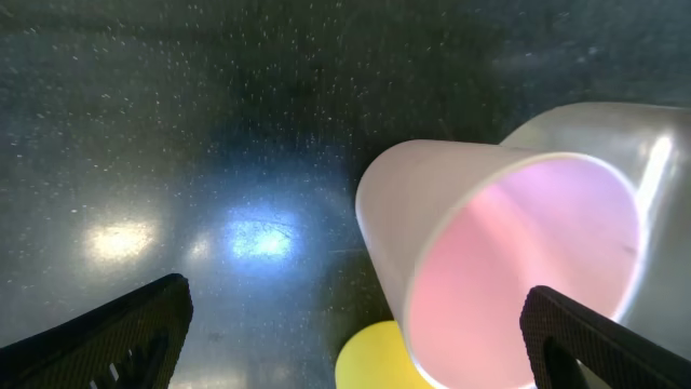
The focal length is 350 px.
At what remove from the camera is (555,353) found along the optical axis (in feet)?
0.273

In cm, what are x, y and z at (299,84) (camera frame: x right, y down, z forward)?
(-1.6, -4.7, 14.9)

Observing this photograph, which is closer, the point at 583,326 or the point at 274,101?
the point at 583,326

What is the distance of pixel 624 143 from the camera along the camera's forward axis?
20.7cm

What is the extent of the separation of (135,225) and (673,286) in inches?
14.11

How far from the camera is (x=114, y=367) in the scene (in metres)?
0.068

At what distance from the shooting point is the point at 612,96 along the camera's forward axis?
0.632 ft

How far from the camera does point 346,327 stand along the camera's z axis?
190 mm

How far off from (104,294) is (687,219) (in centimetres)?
35.7

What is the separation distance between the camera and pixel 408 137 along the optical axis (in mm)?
168

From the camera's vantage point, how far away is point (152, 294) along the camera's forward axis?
0.272 ft

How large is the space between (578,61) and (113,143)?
223 millimetres

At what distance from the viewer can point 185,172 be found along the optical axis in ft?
0.481

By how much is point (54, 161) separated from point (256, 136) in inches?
3.02

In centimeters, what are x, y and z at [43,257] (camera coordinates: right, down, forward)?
(-12.0, 2.5, 14.1)

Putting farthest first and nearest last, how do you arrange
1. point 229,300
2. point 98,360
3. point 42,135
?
point 229,300
point 42,135
point 98,360

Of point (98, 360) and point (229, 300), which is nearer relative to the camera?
point (98, 360)

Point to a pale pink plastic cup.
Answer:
[506,270]
